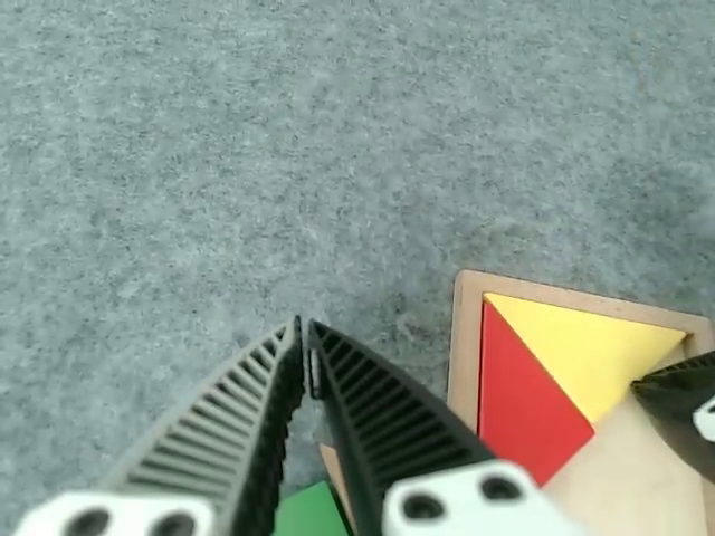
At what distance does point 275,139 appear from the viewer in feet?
0.702

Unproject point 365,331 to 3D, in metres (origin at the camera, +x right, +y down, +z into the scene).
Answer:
(0.008, 0.026, 0.198)

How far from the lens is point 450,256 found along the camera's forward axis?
8.29 inches

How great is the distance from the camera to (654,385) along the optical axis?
0.191 meters

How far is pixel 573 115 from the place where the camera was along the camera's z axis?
0.234m

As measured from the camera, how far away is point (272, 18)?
0.233m

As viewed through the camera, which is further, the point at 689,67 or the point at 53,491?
the point at 689,67

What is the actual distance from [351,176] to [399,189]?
0.069ft

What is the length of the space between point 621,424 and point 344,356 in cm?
14.2

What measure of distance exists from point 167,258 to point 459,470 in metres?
0.149

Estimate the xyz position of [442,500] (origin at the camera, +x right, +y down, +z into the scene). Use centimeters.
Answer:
(1.4, 3.3, 7.2)

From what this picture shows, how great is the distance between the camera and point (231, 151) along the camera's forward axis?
0.209m

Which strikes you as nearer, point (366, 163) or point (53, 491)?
point (53, 491)

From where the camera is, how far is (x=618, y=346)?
0.205m

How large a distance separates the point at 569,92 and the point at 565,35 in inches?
1.30

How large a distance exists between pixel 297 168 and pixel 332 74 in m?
0.049

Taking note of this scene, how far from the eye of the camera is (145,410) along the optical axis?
0.176m

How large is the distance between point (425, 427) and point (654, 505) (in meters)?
0.162

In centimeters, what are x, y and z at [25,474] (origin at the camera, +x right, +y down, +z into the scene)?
(-10.4, 6.8, 16.4)

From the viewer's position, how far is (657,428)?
192mm
